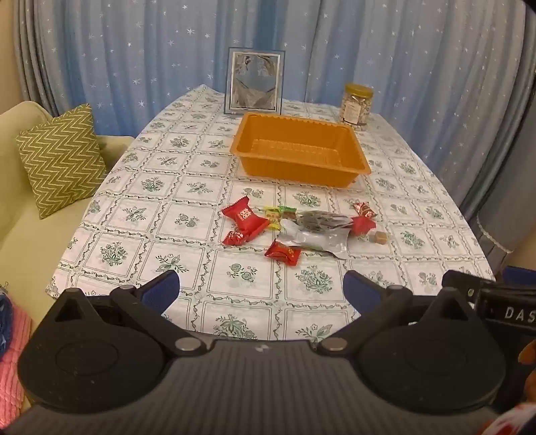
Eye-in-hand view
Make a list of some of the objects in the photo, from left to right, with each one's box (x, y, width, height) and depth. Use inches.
1. green zigzag pillow: [16, 104, 90, 115], 29.9 in
2. blue curtain: [24, 0, 501, 204], 30.1 in
3. red candy packet: [221, 196, 49, 45], 15.2 in
4. red candy packet: [222, 231, 24, 15], 14.6 in
5. silver picture frame: [224, 47, 61, 67], 27.1 in
6. orange plastic tray: [230, 113, 141, 74], 23.7 in
7. yellow candy wrapper: [263, 206, 18, 24], 16.3 in
8. red candy packet: [264, 240, 38, 26], 13.9 in
9. silver snack packet: [277, 219, 73, 40], 14.7 in
10. jar with gold lid: [339, 83, 34, 47], 27.3 in
11. red candy packet: [351, 215, 25, 21], 14.5 in
12. brown cube: [374, 231, 14, 14], 15.4 in

